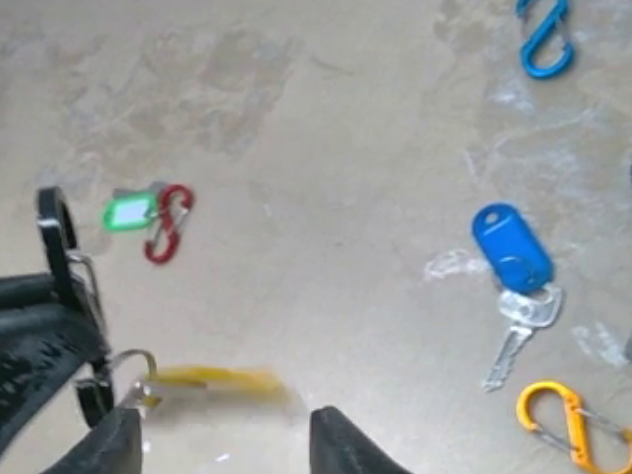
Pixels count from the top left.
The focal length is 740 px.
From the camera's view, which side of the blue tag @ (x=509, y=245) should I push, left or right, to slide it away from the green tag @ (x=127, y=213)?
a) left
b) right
a)
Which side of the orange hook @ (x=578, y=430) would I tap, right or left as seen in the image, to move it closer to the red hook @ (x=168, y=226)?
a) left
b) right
b)
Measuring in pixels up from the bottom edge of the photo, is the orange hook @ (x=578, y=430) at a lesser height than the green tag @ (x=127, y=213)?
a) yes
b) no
a)
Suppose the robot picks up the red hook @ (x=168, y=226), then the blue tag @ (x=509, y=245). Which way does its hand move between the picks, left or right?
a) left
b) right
b)
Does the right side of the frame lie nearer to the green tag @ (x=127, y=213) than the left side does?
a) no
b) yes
a)
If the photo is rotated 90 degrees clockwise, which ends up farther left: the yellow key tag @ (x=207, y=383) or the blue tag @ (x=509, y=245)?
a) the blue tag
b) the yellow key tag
b)
